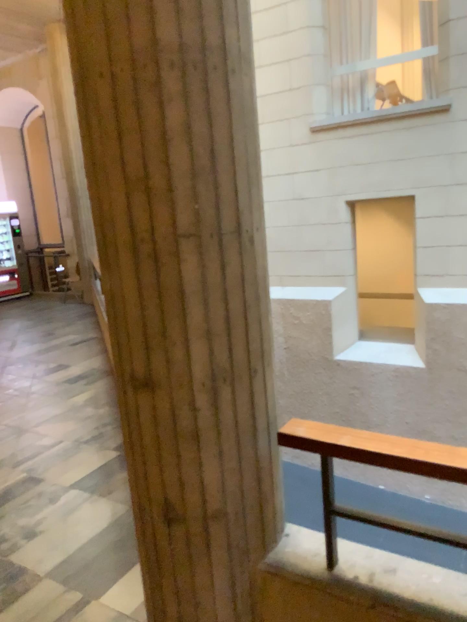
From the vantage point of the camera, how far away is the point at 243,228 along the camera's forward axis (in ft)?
4.86

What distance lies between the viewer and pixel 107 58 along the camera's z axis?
52.8 inches

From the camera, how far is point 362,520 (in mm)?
1530

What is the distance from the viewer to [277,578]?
1628mm

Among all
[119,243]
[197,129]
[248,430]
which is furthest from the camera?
[248,430]

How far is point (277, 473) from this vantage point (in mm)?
1721

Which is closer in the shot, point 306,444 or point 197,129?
point 197,129

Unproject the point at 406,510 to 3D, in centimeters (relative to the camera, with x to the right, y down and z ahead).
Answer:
(52, 61, 151)

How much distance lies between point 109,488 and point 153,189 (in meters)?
2.22

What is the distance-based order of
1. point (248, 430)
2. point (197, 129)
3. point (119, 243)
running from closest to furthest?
point (197, 129), point (119, 243), point (248, 430)

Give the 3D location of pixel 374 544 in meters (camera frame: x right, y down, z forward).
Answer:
(0.47, 0.79, 1.68)

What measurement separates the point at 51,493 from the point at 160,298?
2153 mm

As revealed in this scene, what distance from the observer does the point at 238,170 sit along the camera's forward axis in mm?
1443

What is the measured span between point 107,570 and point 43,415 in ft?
7.22

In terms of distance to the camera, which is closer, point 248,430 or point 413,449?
point 413,449

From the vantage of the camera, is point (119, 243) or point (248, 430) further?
point (248, 430)

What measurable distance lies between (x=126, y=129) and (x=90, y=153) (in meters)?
0.16

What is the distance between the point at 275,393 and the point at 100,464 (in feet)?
6.73

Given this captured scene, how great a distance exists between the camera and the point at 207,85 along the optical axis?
1355 mm

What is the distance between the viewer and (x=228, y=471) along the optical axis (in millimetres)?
1555

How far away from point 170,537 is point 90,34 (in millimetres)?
1491

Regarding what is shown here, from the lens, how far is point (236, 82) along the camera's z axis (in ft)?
4.63

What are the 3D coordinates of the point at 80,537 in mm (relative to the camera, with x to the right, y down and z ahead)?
(-772, 1183, 2586)
